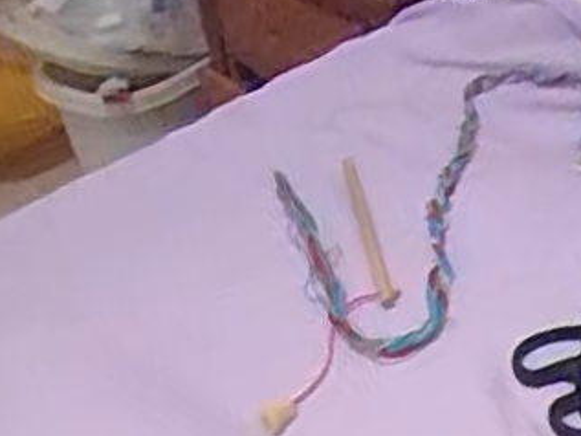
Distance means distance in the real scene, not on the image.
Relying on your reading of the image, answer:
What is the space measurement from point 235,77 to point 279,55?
9.7cm

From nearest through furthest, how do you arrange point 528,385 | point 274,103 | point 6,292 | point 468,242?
point 528,385 < point 468,242 < point 6,292 < point 274,103

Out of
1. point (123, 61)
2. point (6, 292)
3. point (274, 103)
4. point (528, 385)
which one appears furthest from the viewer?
point (123, 61)

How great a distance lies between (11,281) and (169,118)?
876mm

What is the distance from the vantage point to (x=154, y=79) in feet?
4.90

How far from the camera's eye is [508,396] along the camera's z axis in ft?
1.88

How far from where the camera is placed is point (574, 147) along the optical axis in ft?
2.43

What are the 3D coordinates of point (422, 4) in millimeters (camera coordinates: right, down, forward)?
(115, -186, 969)

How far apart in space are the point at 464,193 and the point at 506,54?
0.586ft

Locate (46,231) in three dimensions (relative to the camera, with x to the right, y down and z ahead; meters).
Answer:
(-0.169, 0.009, 0.758)

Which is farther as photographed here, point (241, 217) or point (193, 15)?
point (193, 15)

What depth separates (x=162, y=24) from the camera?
148.6 centimetres

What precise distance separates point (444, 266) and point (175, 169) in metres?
0.25

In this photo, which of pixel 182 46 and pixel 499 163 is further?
pixel 182 46

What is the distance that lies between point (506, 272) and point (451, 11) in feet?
1.13

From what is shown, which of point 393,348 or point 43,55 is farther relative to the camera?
point 43,55

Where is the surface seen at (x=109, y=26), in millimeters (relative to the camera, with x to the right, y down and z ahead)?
(-244, -257, 1475)

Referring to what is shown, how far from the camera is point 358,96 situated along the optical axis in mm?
853

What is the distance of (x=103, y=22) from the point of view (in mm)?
1458

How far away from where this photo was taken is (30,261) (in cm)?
75.4

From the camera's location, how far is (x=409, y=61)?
879 mm

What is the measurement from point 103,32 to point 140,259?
0.78 meters

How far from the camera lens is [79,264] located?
0.76 meters
